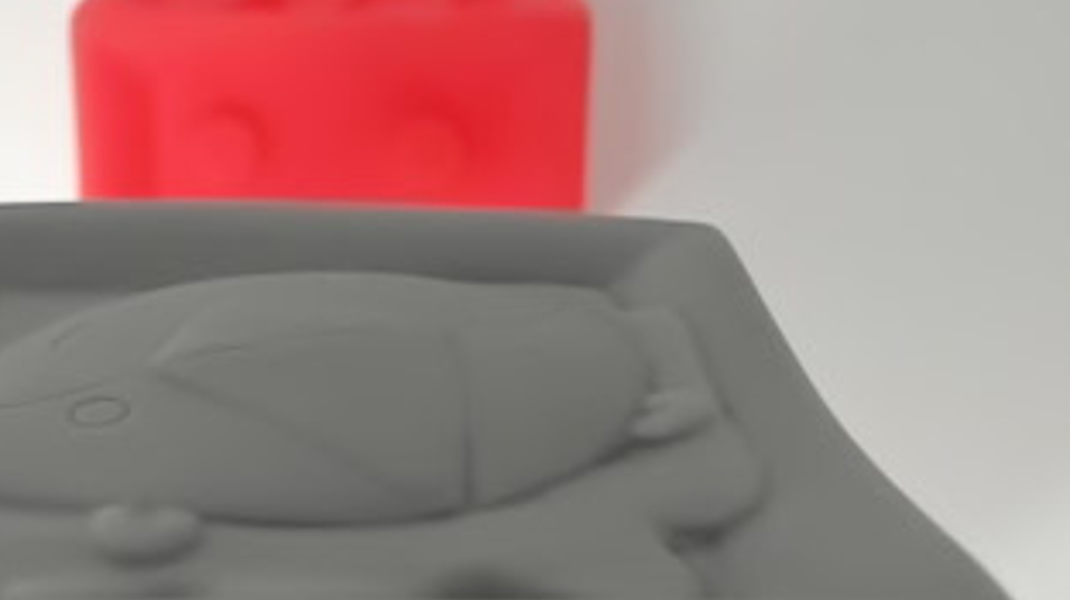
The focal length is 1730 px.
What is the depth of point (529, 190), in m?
0.183
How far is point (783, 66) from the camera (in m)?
0.231
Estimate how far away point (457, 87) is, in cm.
17.9
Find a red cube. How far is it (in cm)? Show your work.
Position in the image: (306, 66)
Endpoints: (77, 70), (588, 70)
Size in the image = 588 - 77 = 511 px
Actual size ≈ 5.2 cm
Distance = focal length × actual size / size in the image = 1730 × 5.2 / 511 = 17.6 cm
